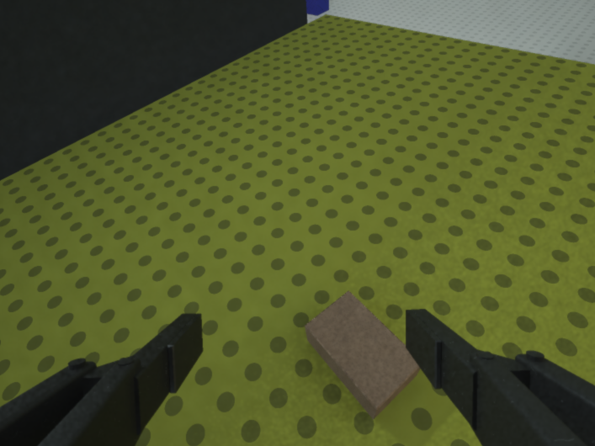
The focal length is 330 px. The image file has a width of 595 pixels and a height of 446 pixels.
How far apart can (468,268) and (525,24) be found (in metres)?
2.751

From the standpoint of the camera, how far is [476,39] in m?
2.122

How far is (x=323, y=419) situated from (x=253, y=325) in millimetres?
79

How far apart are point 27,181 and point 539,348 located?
0.526 metres

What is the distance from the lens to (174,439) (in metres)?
0.200

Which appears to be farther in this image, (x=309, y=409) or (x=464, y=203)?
(x=464, y=203)

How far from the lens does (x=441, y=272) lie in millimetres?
257

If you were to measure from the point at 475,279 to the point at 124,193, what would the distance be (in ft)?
1.149

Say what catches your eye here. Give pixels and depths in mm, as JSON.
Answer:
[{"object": "box", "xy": [362, 353], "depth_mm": 197}]

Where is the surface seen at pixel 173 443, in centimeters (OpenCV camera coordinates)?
(-7.5, 13.4, 19.8)

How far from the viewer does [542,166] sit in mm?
322

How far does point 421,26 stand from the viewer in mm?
2355

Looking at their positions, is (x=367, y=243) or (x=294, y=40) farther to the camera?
(x=294, y=40)

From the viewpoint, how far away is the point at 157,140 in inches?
16.60

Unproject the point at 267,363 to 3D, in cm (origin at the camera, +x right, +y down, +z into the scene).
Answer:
(-2.1, 9.6, 22.4)

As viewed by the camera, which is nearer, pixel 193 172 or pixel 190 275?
pixel 190 275

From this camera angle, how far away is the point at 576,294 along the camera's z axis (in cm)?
23.4

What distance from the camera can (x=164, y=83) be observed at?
1.816 feet
